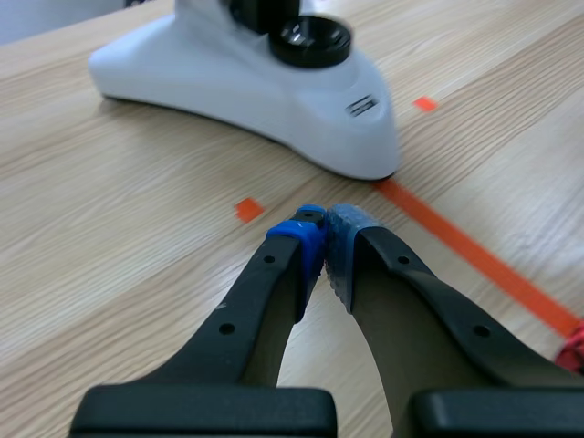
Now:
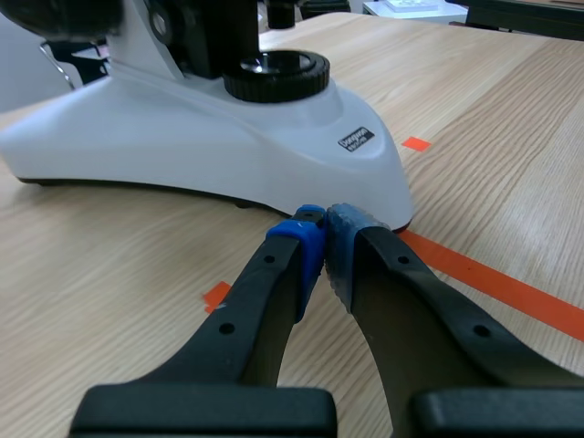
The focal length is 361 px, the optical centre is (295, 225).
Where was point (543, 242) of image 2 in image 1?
[492, 204]
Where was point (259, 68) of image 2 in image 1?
[296, 38]
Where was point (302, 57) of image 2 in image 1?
[331, 30]
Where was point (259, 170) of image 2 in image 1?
[286, 118]
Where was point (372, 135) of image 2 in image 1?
[376, 102]
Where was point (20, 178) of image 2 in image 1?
[103, 94]
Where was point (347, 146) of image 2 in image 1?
[352, 111]
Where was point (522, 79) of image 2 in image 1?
[555, 45]
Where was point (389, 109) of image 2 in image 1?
[412, 64]
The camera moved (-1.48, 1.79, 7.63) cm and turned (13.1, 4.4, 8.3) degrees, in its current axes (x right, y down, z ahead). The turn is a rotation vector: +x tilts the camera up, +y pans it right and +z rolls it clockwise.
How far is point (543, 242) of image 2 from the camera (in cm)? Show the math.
In image 1: (492, 204)
Lens distortion: small
Corrected for the turn = (492, 204) rotated by (-13.1, -4.4, -8.3) degrees = (459, 261)
Disparity in x = 459 - 543 = -84 px
Pixels from centre = 459 - 295 = 164 px
Depth = (focal length * move right - pixels from centre * move ahead) / disparity = (361 * (-1.48) - 164 * 7.63) / (-84) = (-534.28 - 1251.32) / (-84) = -1785.6 / (-84) = 21.3 cm
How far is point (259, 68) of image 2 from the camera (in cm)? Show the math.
In image 1: (296, 38)
Lens distortion: small
Corrected for the turn = (296, 38) rotated by (-13.1, -4.4, -8.3) degrees = (250, 136)
Disparity in y = 136 - 68 = 68 px
Pixels from centre = 136 - 225 = -89 px
Depth = (focal length * move down - pixels from centre * move ahead) / disparity = (361 * 1.79 - (-89) * 7.63) / 68 = (646.19 - (-679.07)) / 68 = 1325.26 / 68 = 19.5 cm
